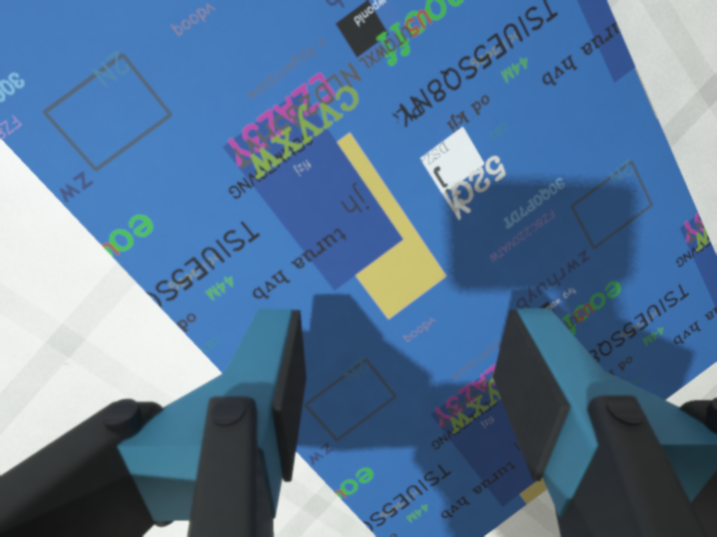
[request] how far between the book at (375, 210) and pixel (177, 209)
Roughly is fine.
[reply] About 0.05 meters
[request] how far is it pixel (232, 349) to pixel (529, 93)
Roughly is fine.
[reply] About 0.10 meters
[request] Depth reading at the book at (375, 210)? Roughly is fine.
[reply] About 0.11 meters
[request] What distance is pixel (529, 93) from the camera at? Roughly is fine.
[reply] About 0.11 meters
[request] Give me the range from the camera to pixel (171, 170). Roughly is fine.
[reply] About 0.10 meters
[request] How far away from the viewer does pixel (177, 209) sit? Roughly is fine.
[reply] About 0.10 meters
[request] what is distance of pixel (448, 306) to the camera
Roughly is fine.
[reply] About 0.11 meters
